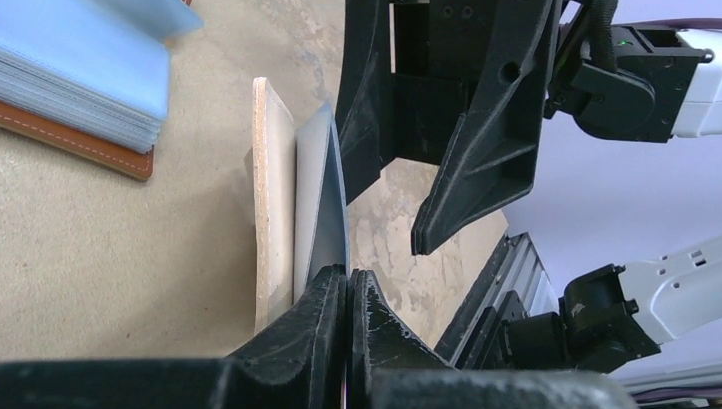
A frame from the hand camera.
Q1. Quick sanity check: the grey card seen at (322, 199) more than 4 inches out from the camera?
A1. yes

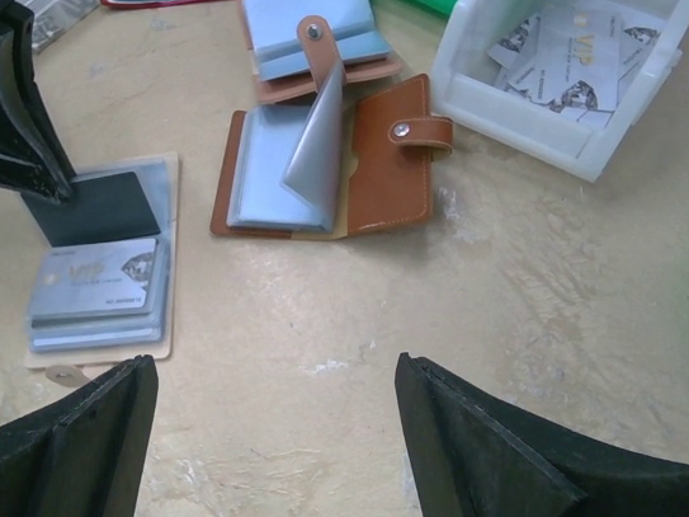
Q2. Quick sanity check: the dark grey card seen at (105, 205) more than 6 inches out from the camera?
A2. yes

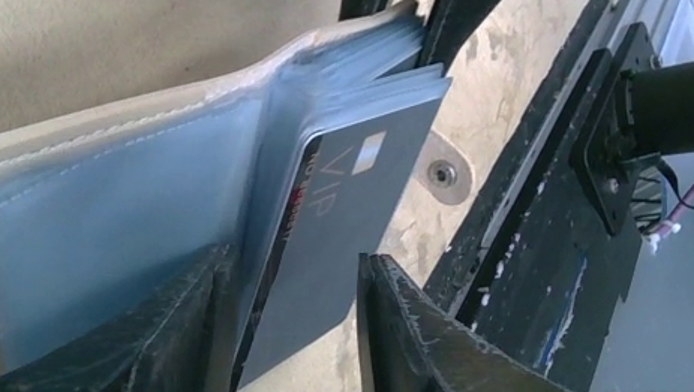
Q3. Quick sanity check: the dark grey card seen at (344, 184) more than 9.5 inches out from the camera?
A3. no

